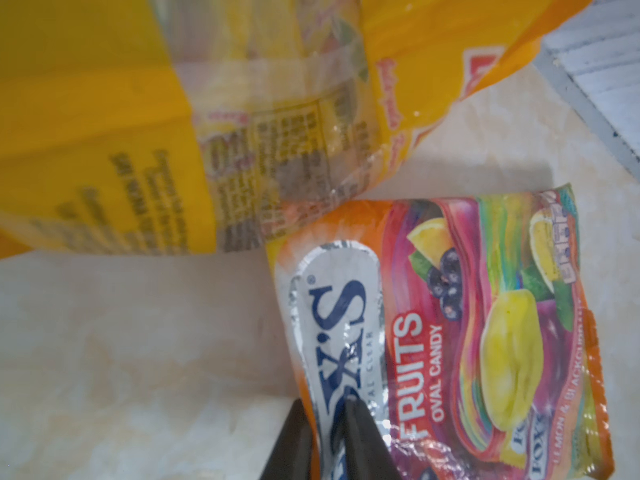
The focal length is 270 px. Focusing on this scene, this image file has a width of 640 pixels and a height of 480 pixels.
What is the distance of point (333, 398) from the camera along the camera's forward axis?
8.0cm

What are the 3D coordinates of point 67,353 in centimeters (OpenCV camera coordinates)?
(-7.4, 3.1, 7.7)

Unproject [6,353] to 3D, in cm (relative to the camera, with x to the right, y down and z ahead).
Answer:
(-8.7, 2.9, 7.3)

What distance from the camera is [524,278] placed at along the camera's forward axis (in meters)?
0.115

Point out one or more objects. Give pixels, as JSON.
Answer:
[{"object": "yellow bag", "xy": [94, 125]}]

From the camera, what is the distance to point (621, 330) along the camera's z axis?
0.172 metres

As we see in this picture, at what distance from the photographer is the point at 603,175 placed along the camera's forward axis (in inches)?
6.30

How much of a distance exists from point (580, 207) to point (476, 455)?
0.141 metres

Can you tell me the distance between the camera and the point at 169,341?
0.282ft

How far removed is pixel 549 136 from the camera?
0.469 feet

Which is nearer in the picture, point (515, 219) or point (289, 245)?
point (289, 245)

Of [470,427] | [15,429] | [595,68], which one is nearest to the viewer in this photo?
[15,429]

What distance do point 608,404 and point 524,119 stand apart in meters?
0.185

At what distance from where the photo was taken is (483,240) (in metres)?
0.108

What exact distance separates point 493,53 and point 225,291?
9.7cm

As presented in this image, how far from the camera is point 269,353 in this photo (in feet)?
0.317

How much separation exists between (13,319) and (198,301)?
47 mm

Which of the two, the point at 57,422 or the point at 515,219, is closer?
the point at 57,422
